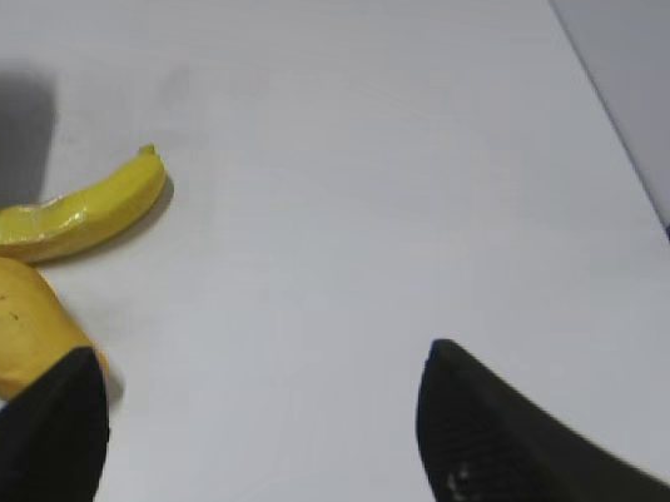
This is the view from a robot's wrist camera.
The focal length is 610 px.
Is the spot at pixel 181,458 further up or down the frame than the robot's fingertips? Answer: The spot at pixel 181,458 is further down in the frame.
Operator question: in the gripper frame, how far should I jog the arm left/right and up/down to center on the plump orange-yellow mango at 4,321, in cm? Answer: The gripper should go 13.2 centimeters left and 8.4 centimeters down.
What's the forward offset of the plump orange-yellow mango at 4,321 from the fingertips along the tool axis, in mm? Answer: 184 millimeters ahead.
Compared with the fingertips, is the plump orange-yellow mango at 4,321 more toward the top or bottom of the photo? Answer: The plump orange-yellow mango at 4,321 is closer to the top edge than the fingertips.
